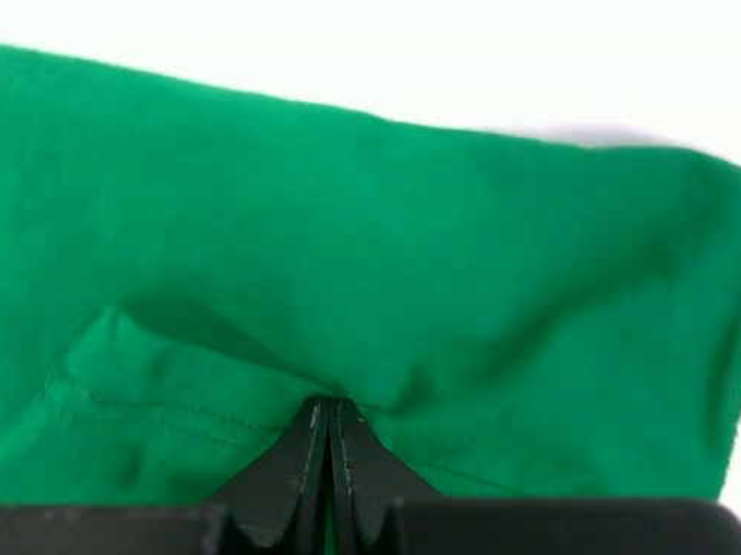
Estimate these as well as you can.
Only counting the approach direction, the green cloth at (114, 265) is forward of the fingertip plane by 18 millimeters.
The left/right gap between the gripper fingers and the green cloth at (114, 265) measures 50 millimeters to the left.
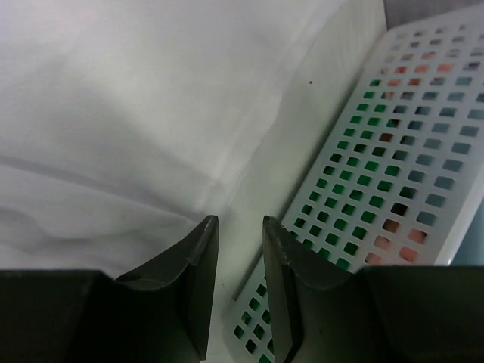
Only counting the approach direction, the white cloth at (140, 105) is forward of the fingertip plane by 16 millimeters.
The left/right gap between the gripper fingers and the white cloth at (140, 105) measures 39 millimeters to the left.
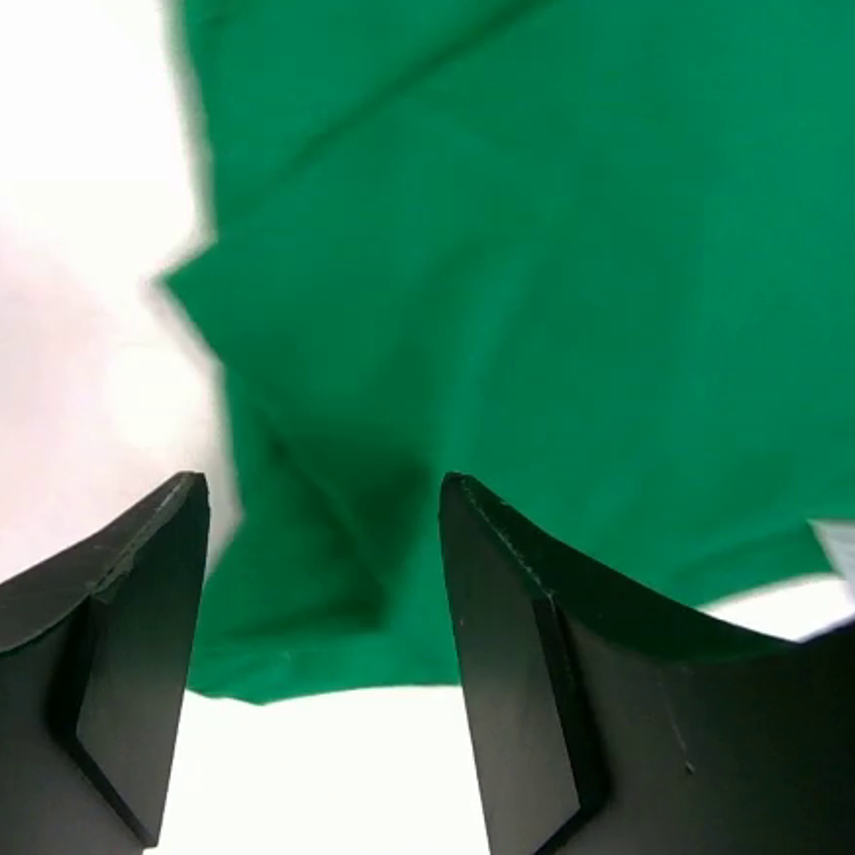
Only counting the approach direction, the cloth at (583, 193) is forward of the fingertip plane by 65 millimeters.
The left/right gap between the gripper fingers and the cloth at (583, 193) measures 59 millimeters to the right.
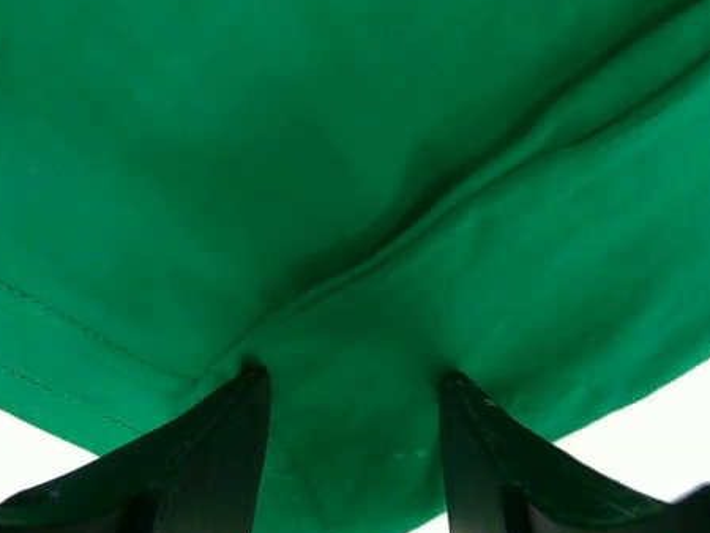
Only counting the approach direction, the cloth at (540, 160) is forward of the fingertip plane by 18 millimeters.
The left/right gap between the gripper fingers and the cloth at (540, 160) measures 38 millimeters to the right.
